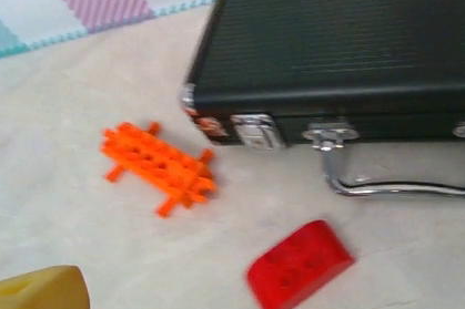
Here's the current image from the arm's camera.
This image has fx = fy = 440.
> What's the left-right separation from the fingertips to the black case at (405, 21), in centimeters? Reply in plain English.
I'd say 6.7 cm to the right.
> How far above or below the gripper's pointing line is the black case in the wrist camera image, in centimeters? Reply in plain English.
Around 0.9 cm up, I think.
